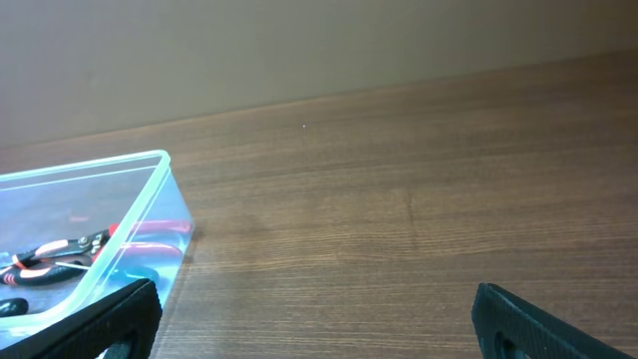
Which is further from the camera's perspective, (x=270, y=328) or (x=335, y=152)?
(x=335, y=152)

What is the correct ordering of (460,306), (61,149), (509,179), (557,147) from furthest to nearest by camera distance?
1. (61,149)
2. (557,147)
3. (509,179)
4. (460,306)

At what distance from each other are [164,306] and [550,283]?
0.329 m

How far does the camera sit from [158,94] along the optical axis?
0.618 meters

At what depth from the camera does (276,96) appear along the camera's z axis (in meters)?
0.614

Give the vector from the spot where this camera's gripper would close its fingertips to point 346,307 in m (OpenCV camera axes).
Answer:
(0.025, 0.071, 0.171)

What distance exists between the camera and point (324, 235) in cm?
33.2

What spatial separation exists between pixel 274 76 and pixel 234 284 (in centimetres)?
40.6

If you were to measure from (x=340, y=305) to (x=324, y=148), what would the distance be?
24.9cm

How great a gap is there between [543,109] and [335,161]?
0.301 m

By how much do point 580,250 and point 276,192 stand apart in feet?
1.000

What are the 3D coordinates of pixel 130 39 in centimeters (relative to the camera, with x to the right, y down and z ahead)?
(-32.3, -24.1, 55.6)

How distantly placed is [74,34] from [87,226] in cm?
37.2

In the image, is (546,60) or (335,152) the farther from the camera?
(546,60)

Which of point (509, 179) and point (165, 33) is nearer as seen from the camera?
point (509, 179)

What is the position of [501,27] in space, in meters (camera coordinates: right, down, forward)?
(0.307, -0.249, 0.529)

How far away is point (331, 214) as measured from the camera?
355 millimetres

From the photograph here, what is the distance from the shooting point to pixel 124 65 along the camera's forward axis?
1.920 feet

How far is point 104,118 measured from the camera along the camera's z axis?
654 millimetres

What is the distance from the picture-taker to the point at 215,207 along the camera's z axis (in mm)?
400

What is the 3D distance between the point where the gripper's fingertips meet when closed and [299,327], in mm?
185

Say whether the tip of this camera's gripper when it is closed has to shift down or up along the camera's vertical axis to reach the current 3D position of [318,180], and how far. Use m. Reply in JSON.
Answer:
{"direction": "up", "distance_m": 0.032}

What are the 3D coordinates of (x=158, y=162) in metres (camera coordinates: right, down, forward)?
(-0.159, -0.017, 0.325)

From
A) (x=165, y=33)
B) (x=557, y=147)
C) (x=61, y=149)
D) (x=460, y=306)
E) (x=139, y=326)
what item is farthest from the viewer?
(x=61, y=149)

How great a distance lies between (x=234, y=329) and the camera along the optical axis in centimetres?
26.7

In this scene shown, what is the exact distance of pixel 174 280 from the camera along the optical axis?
0.321 m

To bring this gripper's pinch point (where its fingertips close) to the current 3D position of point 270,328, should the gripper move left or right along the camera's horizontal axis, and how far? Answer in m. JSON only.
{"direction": "left", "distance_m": 0.037}
